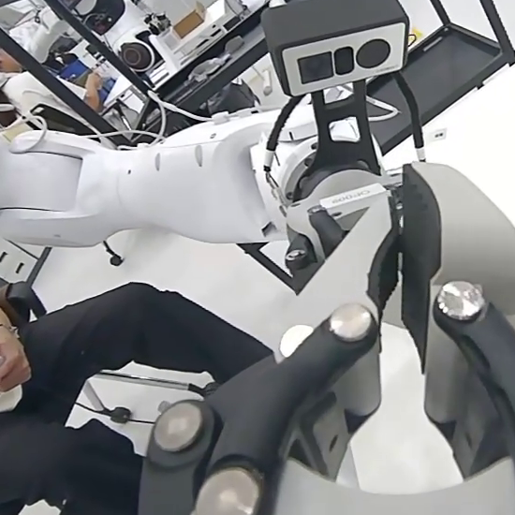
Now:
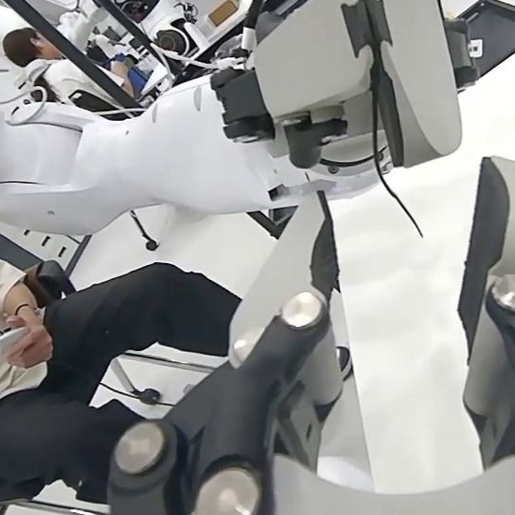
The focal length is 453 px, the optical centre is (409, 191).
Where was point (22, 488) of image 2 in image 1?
[2, 510]
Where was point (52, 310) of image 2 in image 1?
[25, 332]
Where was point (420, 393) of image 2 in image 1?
[398, 402]
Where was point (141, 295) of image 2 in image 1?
[119, 315]
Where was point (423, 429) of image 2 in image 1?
[401, 432]
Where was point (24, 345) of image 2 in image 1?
[5, 370]
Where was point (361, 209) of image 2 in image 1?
hidden
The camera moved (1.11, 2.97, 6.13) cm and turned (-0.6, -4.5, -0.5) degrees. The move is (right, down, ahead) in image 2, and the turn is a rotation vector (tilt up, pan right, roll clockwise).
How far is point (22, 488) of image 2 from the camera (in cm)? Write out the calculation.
In image 1: (2, 510)
Lens distortion: too large to triangulate
Depth by eye ≈ 77.4 cm
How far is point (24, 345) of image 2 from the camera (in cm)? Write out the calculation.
In image 1: (5, 370)
Lens distortion: too large to triangulate
Depth by eye ≈ 81.4 cm
